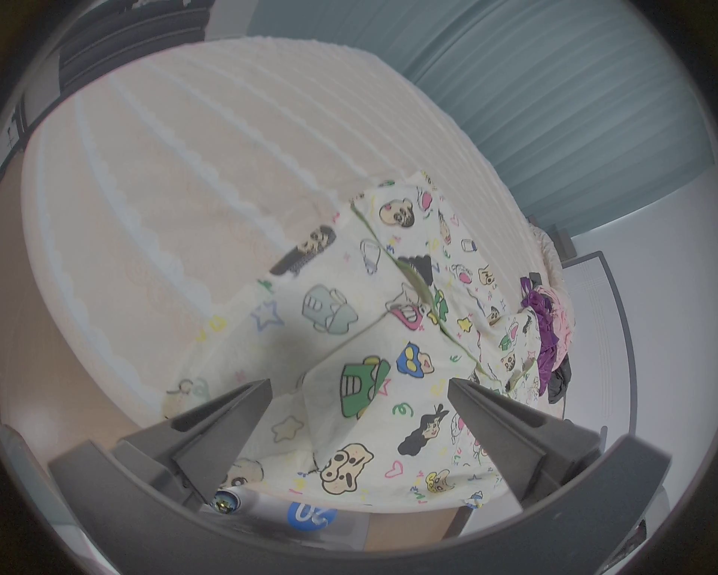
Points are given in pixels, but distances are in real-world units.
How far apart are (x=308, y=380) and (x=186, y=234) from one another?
0.460 ft

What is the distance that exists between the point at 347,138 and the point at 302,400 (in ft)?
1.062

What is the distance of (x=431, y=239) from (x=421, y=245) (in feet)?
0.169

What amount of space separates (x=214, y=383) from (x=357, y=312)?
0.387 ft

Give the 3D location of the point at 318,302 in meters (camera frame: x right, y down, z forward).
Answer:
(-0.030, 0.012, 0.149)

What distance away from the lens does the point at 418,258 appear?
0.703 ft

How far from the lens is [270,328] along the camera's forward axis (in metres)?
0.124

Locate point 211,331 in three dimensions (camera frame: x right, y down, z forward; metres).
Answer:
(-0.093, 0.028, 0.104)

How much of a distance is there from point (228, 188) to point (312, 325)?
0.456 ft

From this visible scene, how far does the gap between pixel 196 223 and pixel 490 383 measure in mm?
398

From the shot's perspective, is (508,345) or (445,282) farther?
(508,345)

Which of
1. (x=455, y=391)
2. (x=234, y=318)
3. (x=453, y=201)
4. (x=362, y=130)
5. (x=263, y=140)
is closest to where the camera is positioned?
(x=455, y=391)

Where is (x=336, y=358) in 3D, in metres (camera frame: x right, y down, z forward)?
(-0.016, 0.053, 0.138)

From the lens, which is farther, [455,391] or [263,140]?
[263,140]

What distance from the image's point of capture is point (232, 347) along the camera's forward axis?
0.107m

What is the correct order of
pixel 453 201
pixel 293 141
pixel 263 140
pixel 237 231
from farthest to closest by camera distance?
pixel 453 201, pixel 293 141, pixel 263 140, pixel 237 231

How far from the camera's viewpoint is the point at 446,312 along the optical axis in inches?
9.11

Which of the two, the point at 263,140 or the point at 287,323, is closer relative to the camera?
the point at 287,323

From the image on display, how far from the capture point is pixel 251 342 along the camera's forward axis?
11.5 centimetres

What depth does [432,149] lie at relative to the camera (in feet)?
1.327

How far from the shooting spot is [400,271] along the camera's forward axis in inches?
7.98

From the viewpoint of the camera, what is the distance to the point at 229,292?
12.1 cm

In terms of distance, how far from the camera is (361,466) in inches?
4.93
